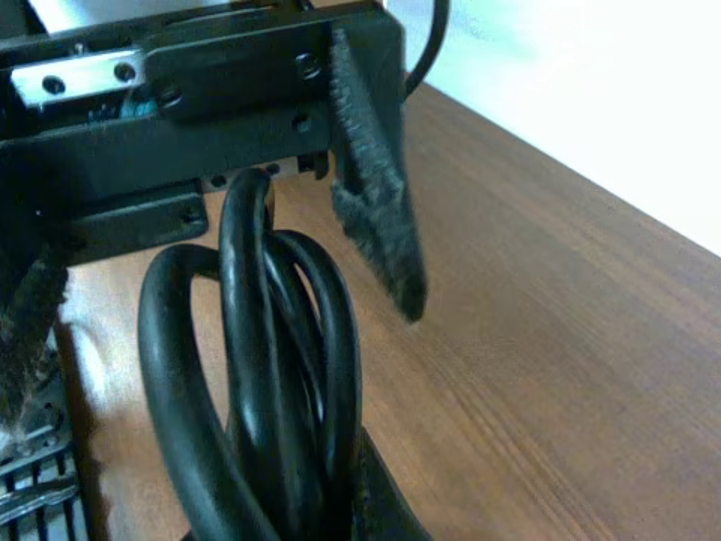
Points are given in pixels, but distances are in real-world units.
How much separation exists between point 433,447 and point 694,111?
1.668ft

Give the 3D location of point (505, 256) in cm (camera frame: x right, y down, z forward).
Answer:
(18.0, -1.8, 62.7)

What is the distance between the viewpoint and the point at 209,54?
0.413 ft

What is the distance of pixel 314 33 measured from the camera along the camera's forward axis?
0.136 metres

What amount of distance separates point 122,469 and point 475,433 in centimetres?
31.6

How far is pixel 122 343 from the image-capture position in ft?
1.662

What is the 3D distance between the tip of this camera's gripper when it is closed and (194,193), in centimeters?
9.6

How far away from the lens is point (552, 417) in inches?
18.44

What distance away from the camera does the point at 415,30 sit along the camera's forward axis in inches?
38.22

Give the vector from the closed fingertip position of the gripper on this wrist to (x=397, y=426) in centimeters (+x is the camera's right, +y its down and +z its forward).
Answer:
(4.1, 10.9, 35.9)

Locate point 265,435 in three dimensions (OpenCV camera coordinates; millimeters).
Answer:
(-15, 25, 75)

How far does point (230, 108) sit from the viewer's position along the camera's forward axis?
0.138 meters

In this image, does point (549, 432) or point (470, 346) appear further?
point (470, 346)

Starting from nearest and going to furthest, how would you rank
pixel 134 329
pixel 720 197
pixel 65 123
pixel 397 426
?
pixel 65 123 < pixel 397 426 < pixel 134 329 < pixel 720 197

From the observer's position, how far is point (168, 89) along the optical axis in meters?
0.132

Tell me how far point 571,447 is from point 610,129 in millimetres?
467

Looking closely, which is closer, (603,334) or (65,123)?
(65,123)

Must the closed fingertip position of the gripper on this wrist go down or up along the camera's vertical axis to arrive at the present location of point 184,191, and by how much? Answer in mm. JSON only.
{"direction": "up", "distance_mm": 60}

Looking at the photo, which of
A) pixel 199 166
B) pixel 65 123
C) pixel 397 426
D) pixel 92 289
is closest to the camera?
pixel 65 123

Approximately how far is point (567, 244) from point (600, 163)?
0.570 feet

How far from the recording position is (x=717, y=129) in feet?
1.957

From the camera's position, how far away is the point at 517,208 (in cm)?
70.2

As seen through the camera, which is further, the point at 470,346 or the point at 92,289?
the point at 92,289

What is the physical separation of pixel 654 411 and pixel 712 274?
239 mm

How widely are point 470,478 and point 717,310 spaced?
0.365 meters

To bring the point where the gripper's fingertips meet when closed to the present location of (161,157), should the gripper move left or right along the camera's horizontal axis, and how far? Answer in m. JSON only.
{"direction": "left", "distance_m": 0.051}

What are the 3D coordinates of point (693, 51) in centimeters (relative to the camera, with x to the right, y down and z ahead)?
(38.0, -25.1, 58.6)
